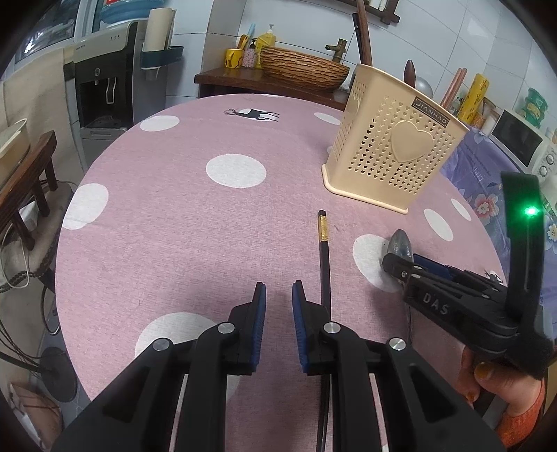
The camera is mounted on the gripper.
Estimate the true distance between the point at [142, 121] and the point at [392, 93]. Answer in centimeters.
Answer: ~37.9 centimeters
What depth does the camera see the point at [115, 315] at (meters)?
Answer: It's about 0.109 meters away.
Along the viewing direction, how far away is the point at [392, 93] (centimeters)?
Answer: Its depth is about 14.7 centimeters.
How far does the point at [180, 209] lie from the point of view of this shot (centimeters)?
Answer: Around 18.2 centimeters.
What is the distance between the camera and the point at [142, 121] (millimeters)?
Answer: The depth is 282 millimeters.
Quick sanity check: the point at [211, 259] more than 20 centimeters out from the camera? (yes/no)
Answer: no
